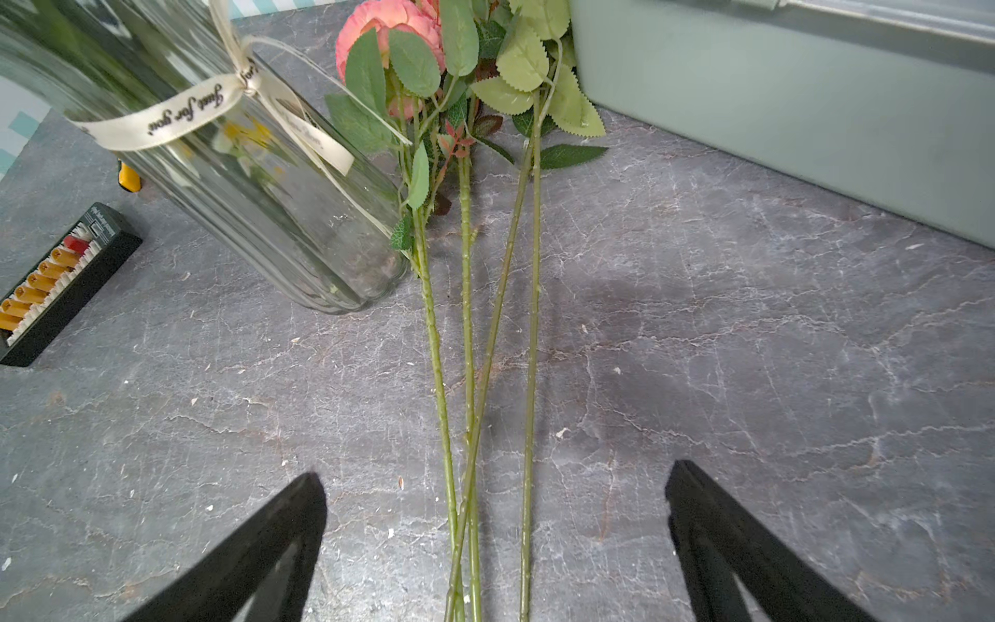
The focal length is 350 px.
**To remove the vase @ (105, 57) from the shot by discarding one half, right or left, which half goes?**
left

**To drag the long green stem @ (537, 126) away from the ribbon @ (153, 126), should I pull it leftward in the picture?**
no

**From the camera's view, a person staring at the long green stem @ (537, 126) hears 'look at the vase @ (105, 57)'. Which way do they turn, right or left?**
left

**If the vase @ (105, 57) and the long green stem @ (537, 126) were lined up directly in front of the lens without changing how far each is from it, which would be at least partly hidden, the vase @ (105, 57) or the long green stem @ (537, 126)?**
the long green stem

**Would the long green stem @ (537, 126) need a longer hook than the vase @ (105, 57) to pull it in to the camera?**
yes

